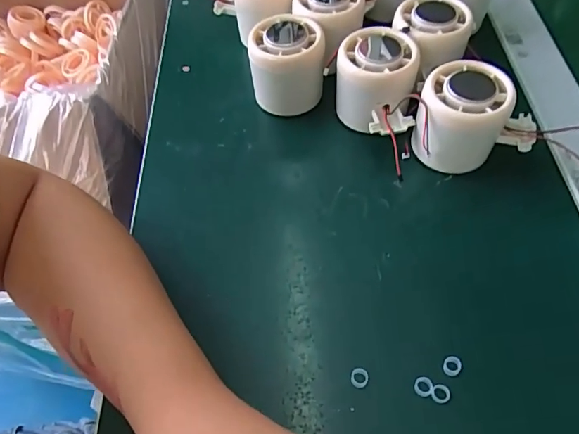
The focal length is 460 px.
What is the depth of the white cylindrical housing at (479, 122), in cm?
31.0
